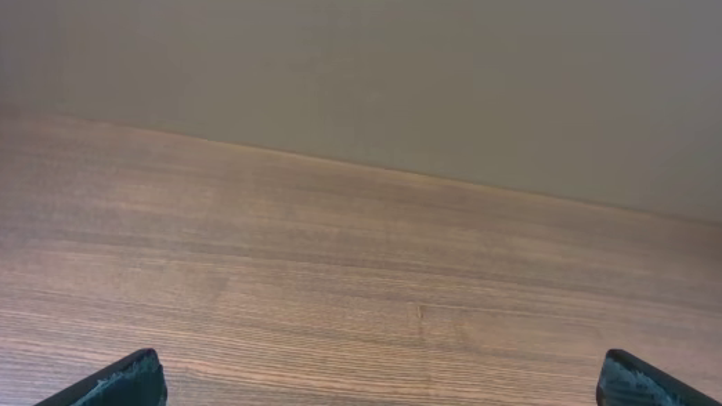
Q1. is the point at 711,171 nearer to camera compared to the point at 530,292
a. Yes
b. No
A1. b. No

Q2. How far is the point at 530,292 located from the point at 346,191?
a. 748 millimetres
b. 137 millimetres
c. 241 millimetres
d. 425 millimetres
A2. c. 241 millimetres

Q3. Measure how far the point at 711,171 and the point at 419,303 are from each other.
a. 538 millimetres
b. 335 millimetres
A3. a. 538 millimetres

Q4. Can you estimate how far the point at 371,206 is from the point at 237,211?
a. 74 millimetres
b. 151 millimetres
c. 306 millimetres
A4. b. 151 millimetres

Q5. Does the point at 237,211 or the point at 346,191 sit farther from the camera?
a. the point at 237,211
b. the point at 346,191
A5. b. the point at 346,191

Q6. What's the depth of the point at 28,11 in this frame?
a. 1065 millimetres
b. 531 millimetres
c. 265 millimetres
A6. b. 531 millimetres

